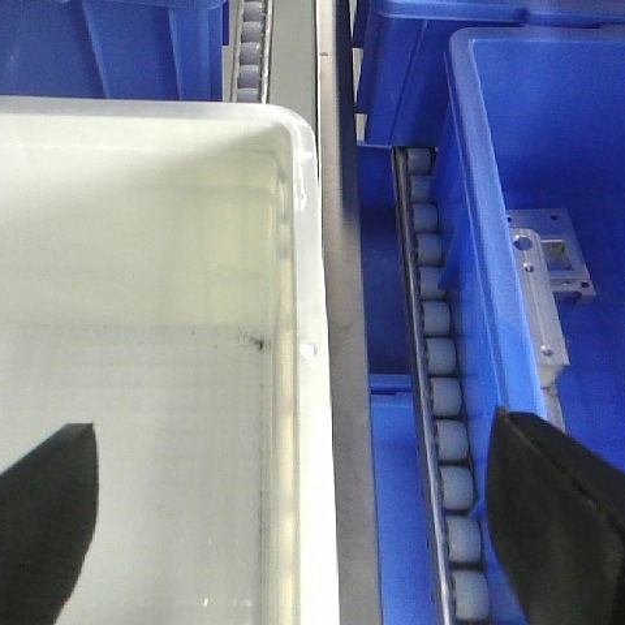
**My fingers vs the white bin at 102,263: how far apart, left to right (cm)?**
13.0 centimeters left.

